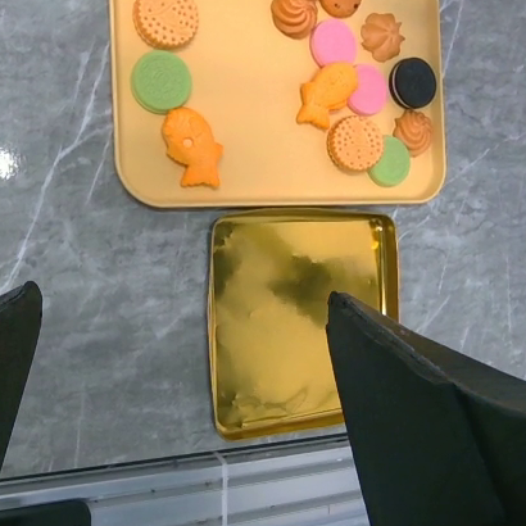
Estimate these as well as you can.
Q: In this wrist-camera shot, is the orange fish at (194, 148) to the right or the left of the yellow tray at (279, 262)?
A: left
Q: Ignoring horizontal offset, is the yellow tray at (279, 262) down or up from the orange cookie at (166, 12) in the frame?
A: down
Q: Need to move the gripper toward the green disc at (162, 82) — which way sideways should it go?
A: left
